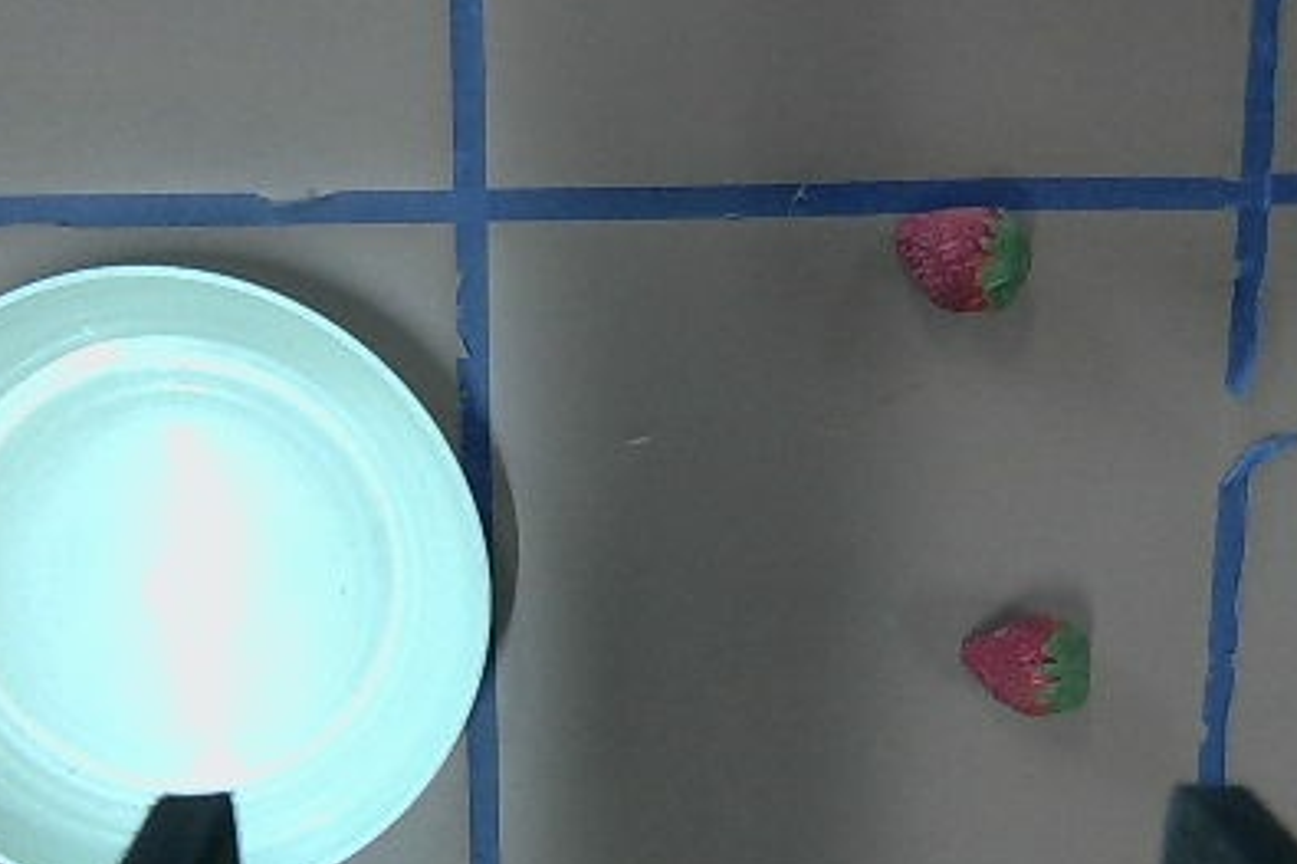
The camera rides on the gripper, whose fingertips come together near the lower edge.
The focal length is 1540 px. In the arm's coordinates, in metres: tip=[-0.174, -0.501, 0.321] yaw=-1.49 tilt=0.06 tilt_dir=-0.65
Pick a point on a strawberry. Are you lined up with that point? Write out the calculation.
Strawberry: pixel (967, 251)
Spot straight below the gripper: (607, 416)
Gap right in the picture ~ 0.101 m
Gap up in the picture ~ 0.050 m
Picture right, in the arm's axes = (cos(yaw), sin(yaw)) = (cos(-1.49), sin(-1.49)) = (0.081, -0.997)
Picture up, in the arm's axes = (-sin(yaw), cos(yaw)) = (0.997, 0.081)
Move = gap right * picture right + gap up * picture up = 0.101 * (0.081, -0.997) + 0.050 * (0.997, 0.081) = (0.058, -0.097) m
New position = tip + move = (-0.174, -0.501) + (0.058, -0.097) = (-0.116, -0.598) m
Distance to move = sqrt(0.058**2 + (-0.097)**2) = 0.113 m
Lined up (within 0.02 m)? 0.113 >= 0.02, so no
